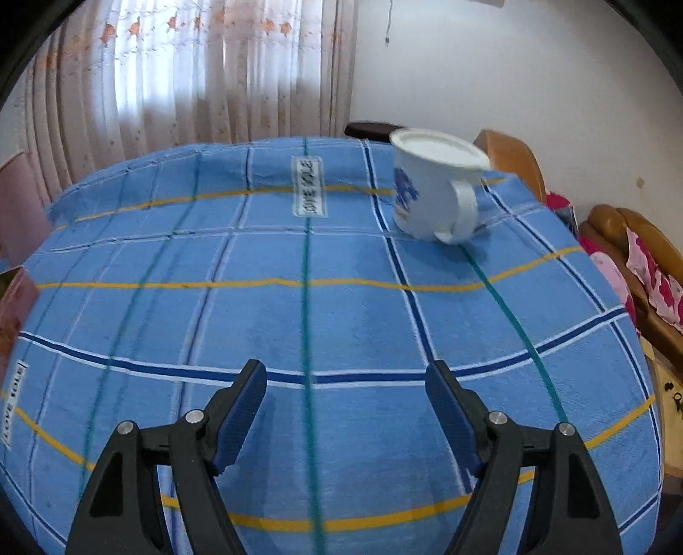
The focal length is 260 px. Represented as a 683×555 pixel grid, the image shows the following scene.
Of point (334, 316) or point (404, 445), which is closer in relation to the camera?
point (404, 445)

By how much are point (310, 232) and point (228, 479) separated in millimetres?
218

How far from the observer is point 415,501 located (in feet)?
0.306

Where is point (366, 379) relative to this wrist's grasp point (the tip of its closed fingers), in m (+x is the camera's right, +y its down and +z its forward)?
(0.012, 0.013, 0.015)

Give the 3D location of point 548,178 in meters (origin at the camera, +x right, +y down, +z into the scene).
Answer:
(1.773, -1.002, 1.594)

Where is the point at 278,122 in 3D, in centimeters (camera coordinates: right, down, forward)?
(-43.9, -115.4, 144.9)

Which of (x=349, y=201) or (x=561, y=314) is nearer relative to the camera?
(x=561, y=314)

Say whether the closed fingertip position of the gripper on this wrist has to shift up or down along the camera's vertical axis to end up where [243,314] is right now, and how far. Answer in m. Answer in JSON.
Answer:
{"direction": "up", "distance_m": 0.022}

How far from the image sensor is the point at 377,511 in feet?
0.292

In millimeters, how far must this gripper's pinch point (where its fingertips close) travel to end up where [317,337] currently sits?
40

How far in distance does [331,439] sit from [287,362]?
5.3 centimetres

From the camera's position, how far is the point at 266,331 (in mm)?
163

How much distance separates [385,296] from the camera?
19.6cm

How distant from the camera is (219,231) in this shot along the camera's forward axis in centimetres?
24.4

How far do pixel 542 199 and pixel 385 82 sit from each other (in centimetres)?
181.8

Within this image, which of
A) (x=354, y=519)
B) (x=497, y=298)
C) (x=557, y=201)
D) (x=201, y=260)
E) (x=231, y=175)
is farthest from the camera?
(x=557, y=201)

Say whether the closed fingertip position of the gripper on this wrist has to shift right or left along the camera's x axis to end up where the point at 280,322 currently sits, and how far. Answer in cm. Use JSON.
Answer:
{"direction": "left", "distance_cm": 4.3}

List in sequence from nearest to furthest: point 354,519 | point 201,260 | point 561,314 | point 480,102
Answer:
point 354,519 < point 561,314 < point 201,260 < point 480,102

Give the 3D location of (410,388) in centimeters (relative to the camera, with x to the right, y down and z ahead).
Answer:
(3.9, 5.5, 14.3)

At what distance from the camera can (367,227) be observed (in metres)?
0.268

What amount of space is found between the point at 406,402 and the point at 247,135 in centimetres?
160.8

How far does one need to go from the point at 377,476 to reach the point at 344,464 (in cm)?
1.7

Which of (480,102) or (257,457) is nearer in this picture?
(257,457)

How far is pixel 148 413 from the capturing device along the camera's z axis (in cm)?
11.2

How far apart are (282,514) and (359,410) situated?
2.73 inches

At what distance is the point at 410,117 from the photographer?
1868 mm

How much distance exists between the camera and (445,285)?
0.689 ft
